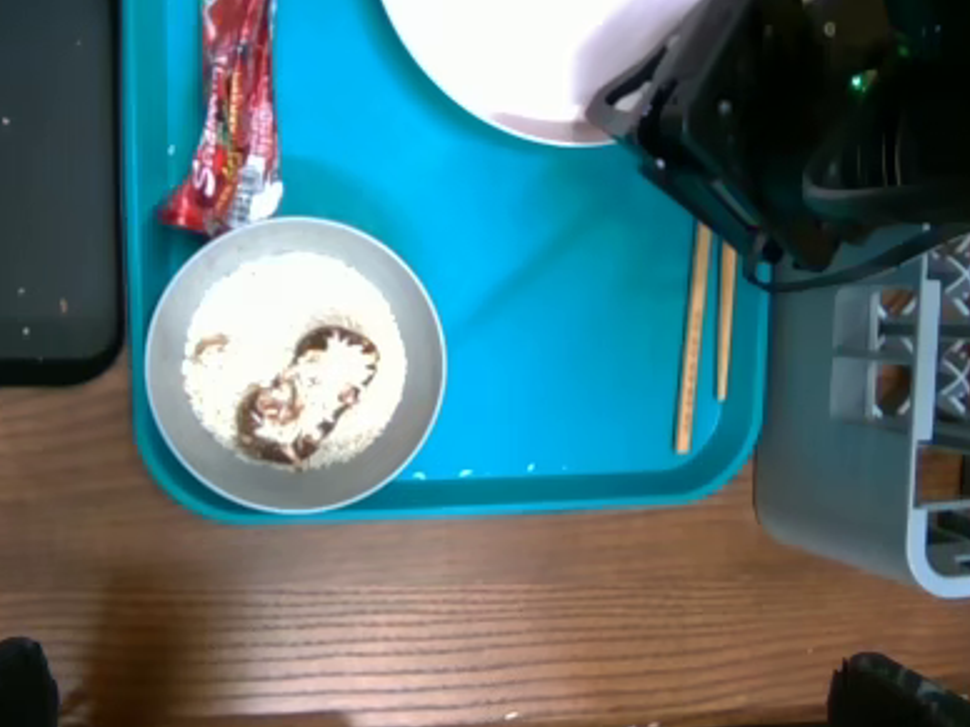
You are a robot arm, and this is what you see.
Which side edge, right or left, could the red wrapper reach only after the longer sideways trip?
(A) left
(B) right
B

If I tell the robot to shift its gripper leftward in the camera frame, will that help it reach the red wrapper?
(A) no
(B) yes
B

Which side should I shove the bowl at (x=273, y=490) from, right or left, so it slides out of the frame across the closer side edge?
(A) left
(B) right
B

